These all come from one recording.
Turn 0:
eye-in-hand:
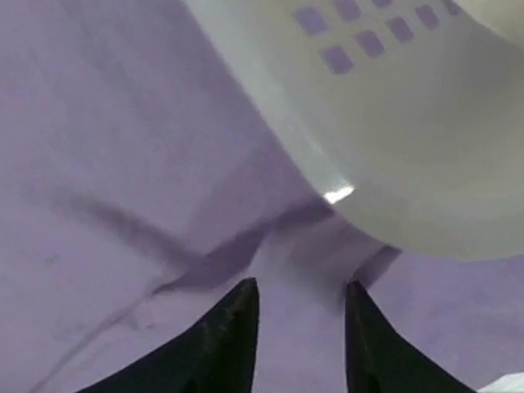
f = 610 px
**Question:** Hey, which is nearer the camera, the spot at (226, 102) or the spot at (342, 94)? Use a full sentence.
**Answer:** Of the spot at (342, 94) and the spot at (226, 102), the one nearer the lens is the spot at (342, 94).

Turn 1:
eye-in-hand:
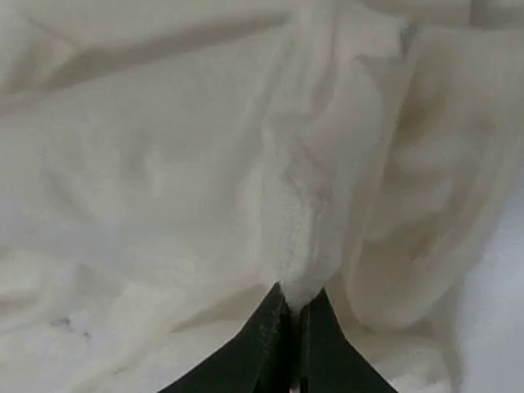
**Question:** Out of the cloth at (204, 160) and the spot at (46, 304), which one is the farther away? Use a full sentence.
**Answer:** In terms of distance to the camera, between the cloth at (204, 160) and the spot at (46, 304) the larger belongs to the spot at (46, 304).

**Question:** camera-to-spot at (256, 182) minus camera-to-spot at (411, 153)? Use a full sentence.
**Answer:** Along the viewing axis, the spot at (256, 182) lies beyond the spot at (411, 153) by 3.4 cm.

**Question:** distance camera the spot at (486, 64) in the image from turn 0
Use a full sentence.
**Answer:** Relative to the camera, the spot at (486, 64) in the image from turn 0 sits at a depth of 15.2 cm.

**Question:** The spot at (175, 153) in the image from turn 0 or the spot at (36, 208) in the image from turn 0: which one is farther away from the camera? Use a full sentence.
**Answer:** Given the spot at (175, 153) in the image from turn 0 and the spot at (36, 208) in the image from turn 0, the farther one from the lens is the spot at (36, 208) in the image from turn 0.

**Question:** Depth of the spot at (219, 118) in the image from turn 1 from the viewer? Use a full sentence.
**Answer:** The spot at (219, 118) in the image from turn 1 appears at a camera distance of 21.2 cm.

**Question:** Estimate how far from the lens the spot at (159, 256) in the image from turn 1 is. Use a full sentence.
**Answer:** The distance from the camera to the spot at (159, 256) in the image from turn 1 is 25.2 cm.

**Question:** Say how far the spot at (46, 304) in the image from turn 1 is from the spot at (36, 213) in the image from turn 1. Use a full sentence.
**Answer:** A straight line from the spot at (46, 304) in the image from turn 1 to the spot at (36, 213) in the image from turn 1 would be 6.8 cm long.

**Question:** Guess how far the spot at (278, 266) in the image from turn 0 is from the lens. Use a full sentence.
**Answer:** The range from the camera to the spot at (278, 266) in the image from turn 0 is 27.8 cm.

